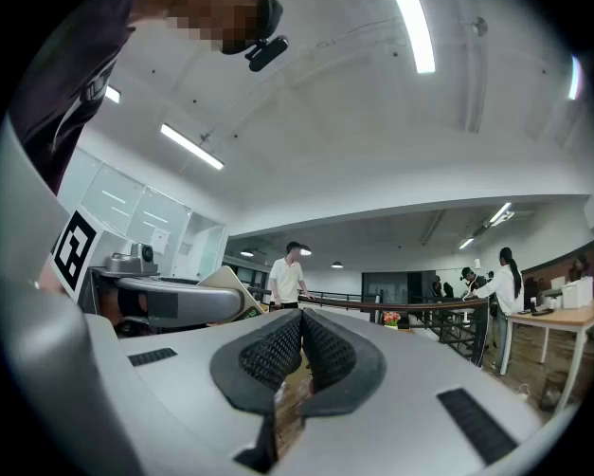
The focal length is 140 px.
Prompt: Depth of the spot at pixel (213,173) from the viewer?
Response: 12.0 ft

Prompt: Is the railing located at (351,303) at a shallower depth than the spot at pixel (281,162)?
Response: yes

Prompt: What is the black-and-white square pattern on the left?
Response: A printed visual marker

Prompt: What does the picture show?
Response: A wide-angle view over a grey gripper with black jaws in a white-walled indoor space, with several people standing near a dark railing and a wooden table.

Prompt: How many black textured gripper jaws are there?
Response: There are two black textured jaws.

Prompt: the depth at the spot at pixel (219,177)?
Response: 12.6 ft

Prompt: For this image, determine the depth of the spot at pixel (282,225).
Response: 9.5 ft

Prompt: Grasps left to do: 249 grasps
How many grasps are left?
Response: 249 grasps

